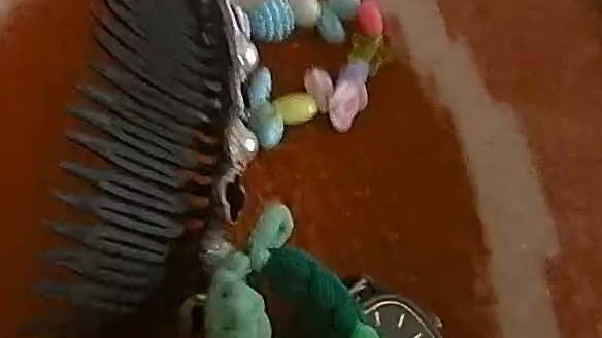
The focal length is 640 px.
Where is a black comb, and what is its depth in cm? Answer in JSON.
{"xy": [161, 136], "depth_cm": 13.5}
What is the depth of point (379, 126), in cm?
17.0
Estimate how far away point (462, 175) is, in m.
0.166
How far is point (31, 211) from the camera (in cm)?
13.2
